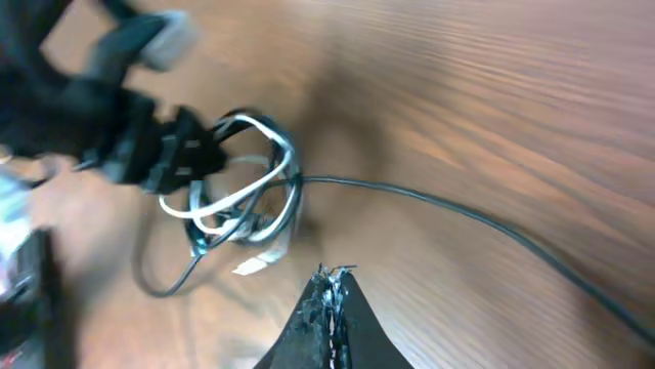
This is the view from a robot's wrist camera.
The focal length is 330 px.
The depth of pixel (595, 292) is 169mm.
When pixel (239, 60) and pixel (599, 327) are compared by camera distance, the farther is pixel (239, 60).
The distance from the camera to pixel (176, 263) comes out to 346mm.
The straight-line distance between pixel (599, 327) and pixel (239, 60) is 487mm.
